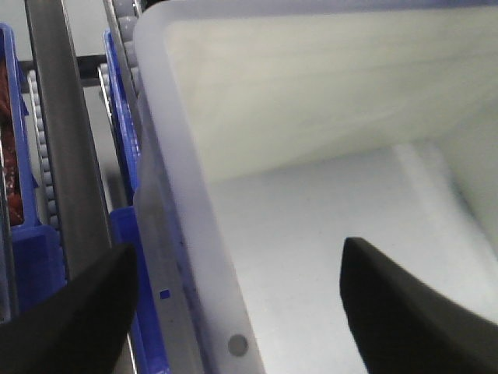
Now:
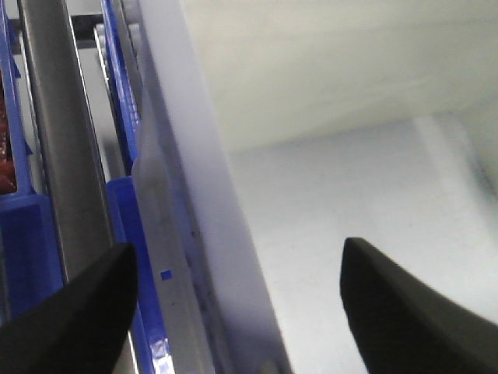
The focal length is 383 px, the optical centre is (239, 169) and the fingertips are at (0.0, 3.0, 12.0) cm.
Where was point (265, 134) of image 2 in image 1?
[251, 163]
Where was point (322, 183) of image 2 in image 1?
[308, 207]
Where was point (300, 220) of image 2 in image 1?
[289, 242]
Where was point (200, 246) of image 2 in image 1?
[187, 253]
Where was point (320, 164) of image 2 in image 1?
[305, 189]
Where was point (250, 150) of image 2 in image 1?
[238, 179]
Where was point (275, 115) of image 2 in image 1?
[258, 147]
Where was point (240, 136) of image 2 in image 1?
[227, 166]
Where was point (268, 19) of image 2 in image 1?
[245, 68]
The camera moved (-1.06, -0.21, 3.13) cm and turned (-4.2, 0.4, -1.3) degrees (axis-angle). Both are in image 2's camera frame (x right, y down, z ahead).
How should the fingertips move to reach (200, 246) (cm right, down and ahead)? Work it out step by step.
Match in image 1: (187, 253)
Lens distortion: small
With the camera's turn undone = (187, 253) rotated by (4.2, -0.4, 1.3) degrees = (183, 223)
Parallax in y = 223 - 246 = -23 px
Pixels from centre = 223 - 169 = 54 px
Depth = (focal length × move down - pixels from centre × move ahead) / parallax = (383 × (-0.21) - 54 × 3.13) / (-23) = (-80.43 - 169.02) / (-23) = -249.45 / (-23) = 10.8 cm
Right of the camera = (x - centre x) × depth / focal length = (200 - 239) × 10.8 / 383 = -1.1 cm
Down from the camera = (y - centre y) × depth / focal length = (246 - 169) × 10.8 / 383 = 2.2 cm
From the fingertips = (right, down, depth) - fingertips = (-1.1, 2.2, 10.8) - (0.0, 3.0, 12.0) = (-1.1, -0.8, -1.2) cm
Is that point where the fingertips would close? maybe
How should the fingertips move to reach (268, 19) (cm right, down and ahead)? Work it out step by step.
Match in image 1: (245, 68)
Lens distortion: small
With the camera's turn undone = (245, 68) rotated by (4.2, -0.4, 1.3) degrees = (245, 37)
Parallax in x = 245 - 268 = -23 px
Pixels from centre = 245 - 239 = 6 px
Depth = (focal length × move right - pixels from centre × move ahead) / parallax = (383 × (-1.06) - 6 × 3.13) / (-23) = (-405.98 - 18.78) / (-23) = -424.76 / (-23) = 18.5 cm
Right of the camera = (x - centre x) × depth / focal length = (268 - 239) × 18.5 / 383 = 1.4 cm
Down from the camera = (y - centre y) × depth / focal length = (19 - 169) × 18.5 / 383 = -7.2 cm
From the fingertips = (right, down, depth) - fingertips = (1.4, -7.2, 18.5) - (0.0, 3.0, 12.0) = (1.4, -10.2, 6.5) cm
Is that point where the fingertips would close? no
